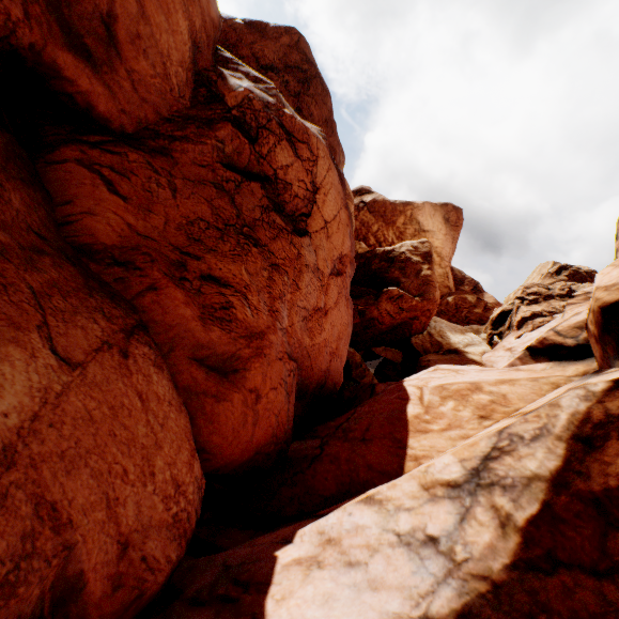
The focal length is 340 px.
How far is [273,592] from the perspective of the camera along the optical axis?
552 centimetres

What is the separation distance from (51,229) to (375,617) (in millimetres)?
9021

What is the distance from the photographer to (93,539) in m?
4.50

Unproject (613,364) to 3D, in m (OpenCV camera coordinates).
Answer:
(6.66, 1.19, 7.42)

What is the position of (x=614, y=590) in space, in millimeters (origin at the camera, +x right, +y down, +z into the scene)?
(3975, 3658, 4476)

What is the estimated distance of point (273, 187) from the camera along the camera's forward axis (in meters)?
14.5

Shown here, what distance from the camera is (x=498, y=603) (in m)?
4.58

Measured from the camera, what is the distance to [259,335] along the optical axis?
30.7 ft

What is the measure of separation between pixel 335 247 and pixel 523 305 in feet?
86.6

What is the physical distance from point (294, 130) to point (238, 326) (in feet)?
36.3

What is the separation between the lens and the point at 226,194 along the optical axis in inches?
475

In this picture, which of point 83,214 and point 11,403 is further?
point 83,214

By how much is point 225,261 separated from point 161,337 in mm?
3217

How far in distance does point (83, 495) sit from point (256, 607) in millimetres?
3045

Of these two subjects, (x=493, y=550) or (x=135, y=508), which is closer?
(x=493, y=550)

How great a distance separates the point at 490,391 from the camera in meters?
10.9

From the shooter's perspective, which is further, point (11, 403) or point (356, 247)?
point (356, 247)

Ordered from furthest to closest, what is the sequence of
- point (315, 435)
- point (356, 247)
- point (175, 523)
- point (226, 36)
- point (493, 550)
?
1. point (356, 247)
2. point (226, 36)
3. point (315, 435)
4. point (175, 523)
5. point (493, 550)

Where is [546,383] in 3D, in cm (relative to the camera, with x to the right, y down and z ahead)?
(741, 229, 1060)

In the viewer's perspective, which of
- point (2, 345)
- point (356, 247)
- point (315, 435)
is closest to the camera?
point (2, 345)

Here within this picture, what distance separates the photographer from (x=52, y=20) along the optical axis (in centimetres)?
854

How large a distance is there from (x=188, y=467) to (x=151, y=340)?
265 cm

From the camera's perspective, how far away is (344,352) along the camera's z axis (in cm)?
1849
